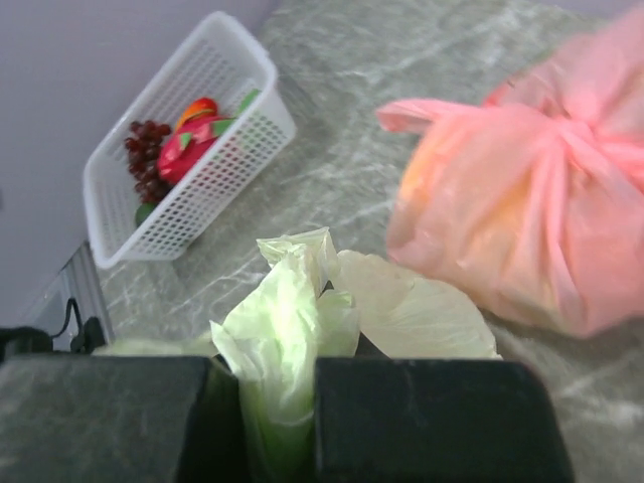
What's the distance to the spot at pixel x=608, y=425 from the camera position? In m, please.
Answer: 0.273
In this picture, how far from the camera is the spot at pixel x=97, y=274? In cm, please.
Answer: 72.5
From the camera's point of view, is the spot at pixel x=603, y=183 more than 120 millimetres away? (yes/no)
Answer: Yes.
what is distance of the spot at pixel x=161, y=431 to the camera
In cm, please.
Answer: 3.1
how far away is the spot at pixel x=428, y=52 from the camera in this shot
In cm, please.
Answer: 47.6
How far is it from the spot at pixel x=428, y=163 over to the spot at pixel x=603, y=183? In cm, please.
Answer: 11.8
